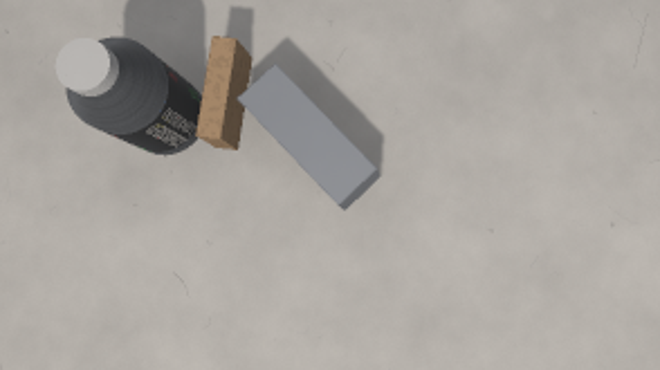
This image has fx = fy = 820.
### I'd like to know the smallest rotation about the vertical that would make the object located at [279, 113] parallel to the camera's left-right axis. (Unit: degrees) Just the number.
47

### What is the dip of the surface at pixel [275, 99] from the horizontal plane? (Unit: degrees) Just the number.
0

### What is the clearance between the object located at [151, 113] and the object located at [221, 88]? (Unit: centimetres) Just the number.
1.0

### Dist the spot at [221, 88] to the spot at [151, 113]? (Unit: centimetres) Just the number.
5.9

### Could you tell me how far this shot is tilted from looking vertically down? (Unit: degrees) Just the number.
10

